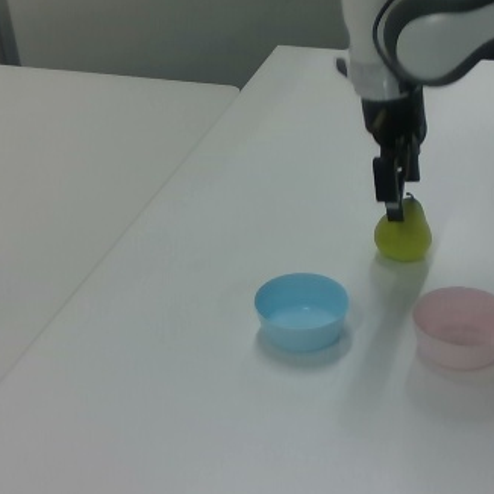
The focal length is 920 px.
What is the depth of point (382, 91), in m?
1.082
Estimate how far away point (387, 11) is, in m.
1.021
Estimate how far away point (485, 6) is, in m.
0.896
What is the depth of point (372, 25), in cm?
103.3
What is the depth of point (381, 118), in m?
1.115
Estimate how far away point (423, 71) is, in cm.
94.9
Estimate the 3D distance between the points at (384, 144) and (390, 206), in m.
0.081
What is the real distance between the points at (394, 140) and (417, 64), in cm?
18.8
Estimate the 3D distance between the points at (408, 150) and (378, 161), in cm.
5.3
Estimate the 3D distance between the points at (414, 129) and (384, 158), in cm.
5.2
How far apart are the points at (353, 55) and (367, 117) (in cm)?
8.5
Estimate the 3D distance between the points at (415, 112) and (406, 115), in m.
0.013
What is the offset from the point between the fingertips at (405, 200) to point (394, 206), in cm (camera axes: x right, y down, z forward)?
-2.4, 1.3, -5.4
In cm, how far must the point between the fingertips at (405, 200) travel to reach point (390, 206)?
6.3
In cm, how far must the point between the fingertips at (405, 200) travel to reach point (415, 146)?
7.6
